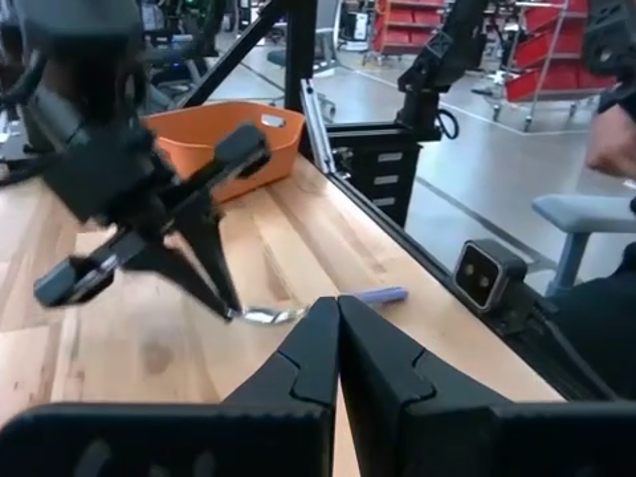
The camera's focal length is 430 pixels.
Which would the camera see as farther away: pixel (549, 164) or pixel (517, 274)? pixel (549, 164)
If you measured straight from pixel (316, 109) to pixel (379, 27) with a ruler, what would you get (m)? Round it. 5.02
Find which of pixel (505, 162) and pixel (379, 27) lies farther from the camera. pixel (379, 27)
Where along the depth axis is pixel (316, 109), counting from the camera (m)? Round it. 0.64
